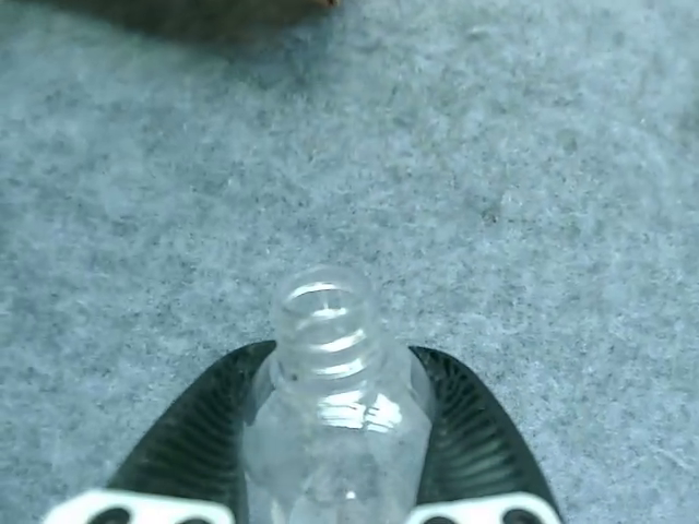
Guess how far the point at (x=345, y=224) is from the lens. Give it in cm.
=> 15.7 centimeters
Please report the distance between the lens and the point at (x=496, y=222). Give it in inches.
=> 6.4 inches
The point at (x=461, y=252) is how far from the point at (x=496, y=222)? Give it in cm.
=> 1.5 centimeters
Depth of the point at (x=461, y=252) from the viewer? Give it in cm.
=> 16.1 centimeters
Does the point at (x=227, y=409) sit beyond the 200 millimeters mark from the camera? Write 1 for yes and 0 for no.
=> 0
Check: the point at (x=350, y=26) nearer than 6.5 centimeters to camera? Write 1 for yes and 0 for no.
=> 0
